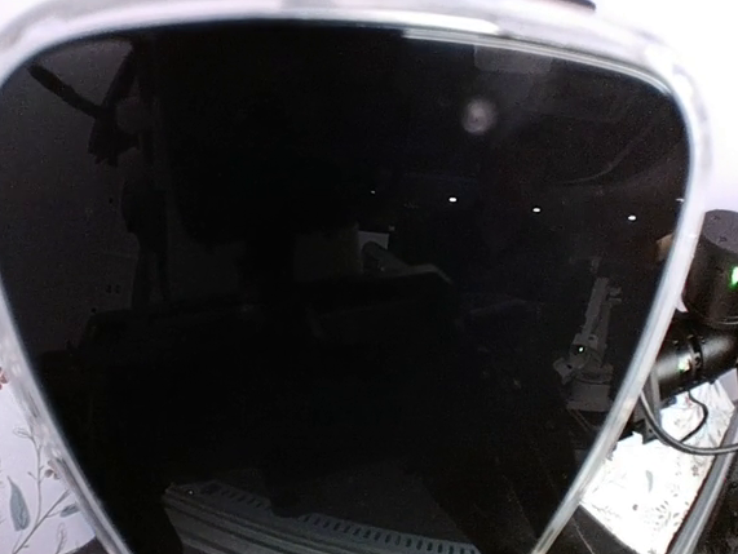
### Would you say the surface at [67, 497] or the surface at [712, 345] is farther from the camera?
surface at [712, 345]

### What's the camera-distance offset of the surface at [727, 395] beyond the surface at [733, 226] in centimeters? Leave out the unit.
23.7

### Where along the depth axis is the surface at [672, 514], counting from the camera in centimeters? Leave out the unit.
31.8

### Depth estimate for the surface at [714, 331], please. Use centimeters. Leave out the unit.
23.5

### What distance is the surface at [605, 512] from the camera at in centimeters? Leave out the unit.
30.4

